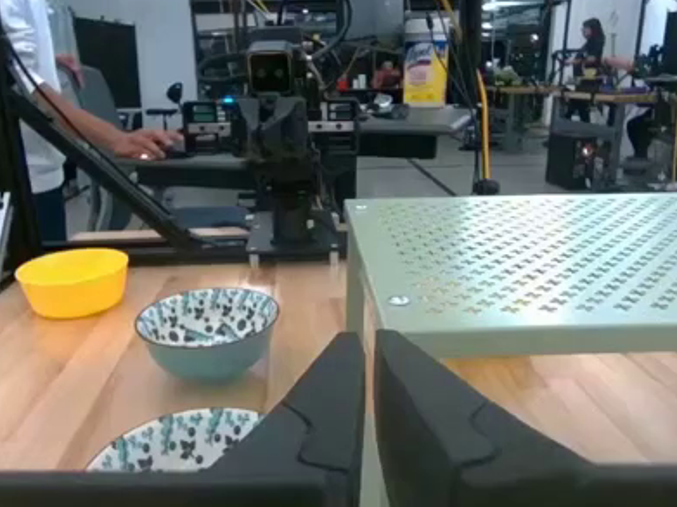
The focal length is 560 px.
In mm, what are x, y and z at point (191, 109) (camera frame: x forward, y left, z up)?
(607, 161, 157)

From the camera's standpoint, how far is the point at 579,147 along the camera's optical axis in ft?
16.79

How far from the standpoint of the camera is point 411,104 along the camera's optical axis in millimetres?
1426

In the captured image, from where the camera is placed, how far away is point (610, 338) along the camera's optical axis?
8.76 inches

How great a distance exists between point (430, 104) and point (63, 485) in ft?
4.86

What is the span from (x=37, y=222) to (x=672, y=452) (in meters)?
0.74

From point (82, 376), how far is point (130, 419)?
0.09 m

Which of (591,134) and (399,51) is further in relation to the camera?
(591,134)

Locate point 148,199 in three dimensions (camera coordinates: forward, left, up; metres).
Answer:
(0.740, 0.254, 0.071)

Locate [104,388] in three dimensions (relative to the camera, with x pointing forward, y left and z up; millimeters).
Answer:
(458, 195, -112)

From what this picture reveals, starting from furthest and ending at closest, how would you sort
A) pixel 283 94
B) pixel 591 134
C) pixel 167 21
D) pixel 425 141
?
1. pixel 167 21
2. pixel 591 134
3. pixel 425 141
4. pixel 283 94

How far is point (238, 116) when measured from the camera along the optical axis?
0.56 meters

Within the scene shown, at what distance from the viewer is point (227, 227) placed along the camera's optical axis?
880mm

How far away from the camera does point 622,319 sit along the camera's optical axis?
0.23 m

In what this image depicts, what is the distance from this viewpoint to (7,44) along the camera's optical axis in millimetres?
663

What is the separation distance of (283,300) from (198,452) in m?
0.31

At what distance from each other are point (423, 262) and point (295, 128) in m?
0.30

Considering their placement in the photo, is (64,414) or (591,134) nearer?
(64,414)

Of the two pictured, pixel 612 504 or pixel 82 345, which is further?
pixel 82 345

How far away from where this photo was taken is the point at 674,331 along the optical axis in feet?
0.73

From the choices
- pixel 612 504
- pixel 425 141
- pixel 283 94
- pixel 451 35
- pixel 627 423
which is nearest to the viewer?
pixel 612 504

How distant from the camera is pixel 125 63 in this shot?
5708 millimetres

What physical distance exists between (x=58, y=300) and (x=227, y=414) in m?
0.34
